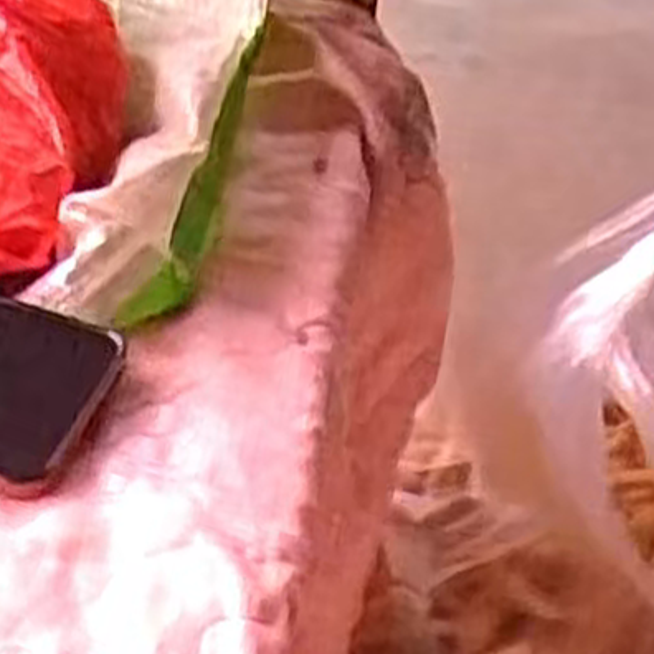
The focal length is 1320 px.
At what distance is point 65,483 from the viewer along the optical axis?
0.450 meters

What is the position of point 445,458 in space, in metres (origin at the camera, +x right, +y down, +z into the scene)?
(0.072, 0.081, 0.817)

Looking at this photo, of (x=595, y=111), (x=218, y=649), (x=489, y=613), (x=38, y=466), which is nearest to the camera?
(x=218, y=649)

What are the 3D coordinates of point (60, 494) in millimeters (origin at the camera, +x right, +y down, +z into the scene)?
(-92, 57, 446)

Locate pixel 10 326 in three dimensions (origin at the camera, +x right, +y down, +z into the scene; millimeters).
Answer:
(-119, -1, 493)

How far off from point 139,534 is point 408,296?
0.930 feet

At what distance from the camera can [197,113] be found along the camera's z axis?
56.5cm

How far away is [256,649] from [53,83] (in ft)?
0.893

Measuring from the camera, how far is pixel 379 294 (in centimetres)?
67.4

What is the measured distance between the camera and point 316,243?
0.586 metres

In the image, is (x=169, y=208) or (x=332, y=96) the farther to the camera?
(x=332, y=96)

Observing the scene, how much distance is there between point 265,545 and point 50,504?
0.075 meters

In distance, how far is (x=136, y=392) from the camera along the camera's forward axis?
49.3 cm

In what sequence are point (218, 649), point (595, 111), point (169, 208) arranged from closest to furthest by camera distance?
point (218, 649), point (169, 208), point (595, 111)

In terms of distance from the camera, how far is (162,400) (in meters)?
0.492

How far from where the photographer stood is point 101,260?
0.503 metres

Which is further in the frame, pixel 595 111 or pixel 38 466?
pixel 595 111

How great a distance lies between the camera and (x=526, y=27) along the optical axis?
154.2 cm

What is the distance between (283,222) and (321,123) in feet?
0.307

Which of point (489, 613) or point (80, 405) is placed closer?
point (80, 405)

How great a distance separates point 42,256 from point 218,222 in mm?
86

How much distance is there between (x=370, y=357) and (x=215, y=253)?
0.151m

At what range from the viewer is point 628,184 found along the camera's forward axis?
4.715ft
